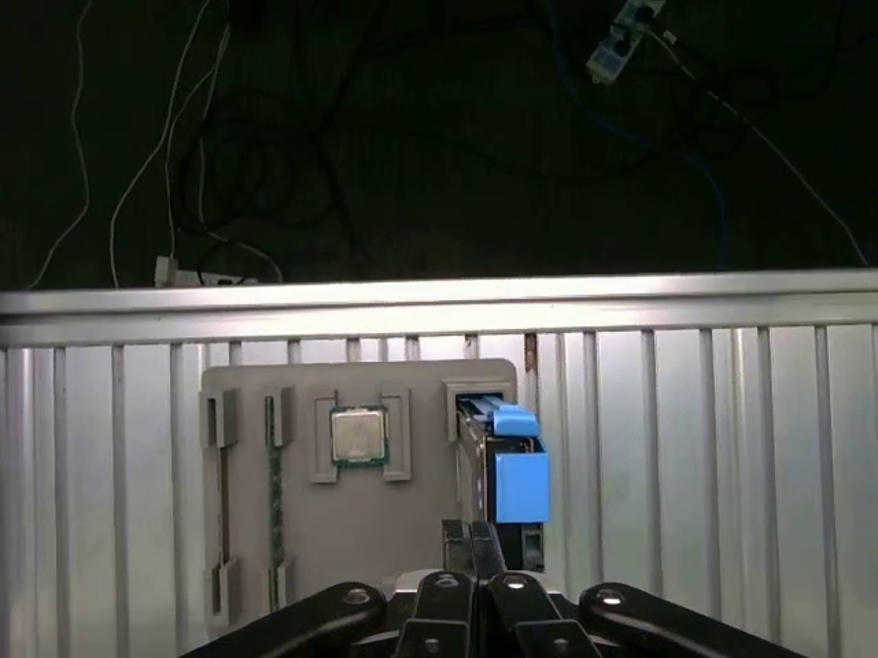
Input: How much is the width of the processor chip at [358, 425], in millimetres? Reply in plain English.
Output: My estimate is 34 millimeters.
